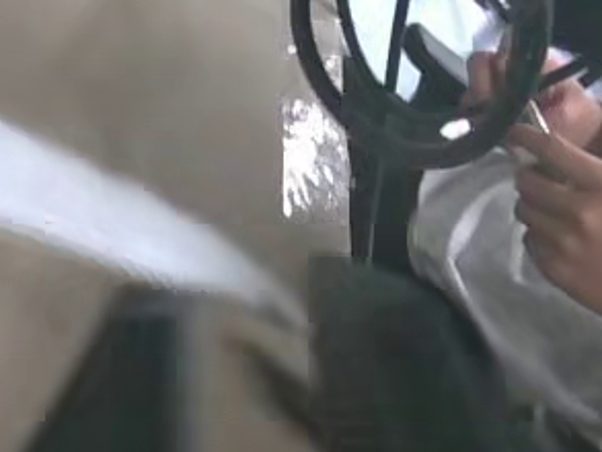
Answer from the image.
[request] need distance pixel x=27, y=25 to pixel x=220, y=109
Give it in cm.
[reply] About 6.5 centimetres apart.
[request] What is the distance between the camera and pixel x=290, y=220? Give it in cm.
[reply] It's roughly 24.3 centimetres from the lens.
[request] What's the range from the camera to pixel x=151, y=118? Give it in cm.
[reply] It's about 22.8 centimetres away.
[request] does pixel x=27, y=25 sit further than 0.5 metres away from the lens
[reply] no
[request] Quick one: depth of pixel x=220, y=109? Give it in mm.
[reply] Pixel x=220, y=109 sits about 253 millimetres away.
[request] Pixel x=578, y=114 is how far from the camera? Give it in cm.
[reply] The depth is 91.2 centimetres.
